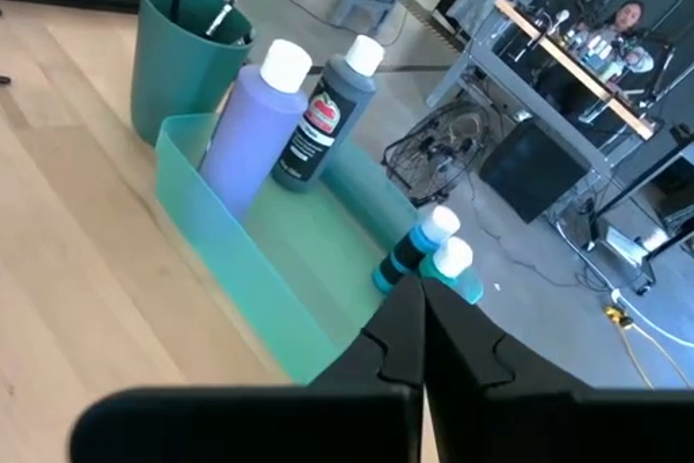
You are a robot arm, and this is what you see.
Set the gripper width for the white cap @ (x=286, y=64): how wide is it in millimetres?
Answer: 26 millimetres
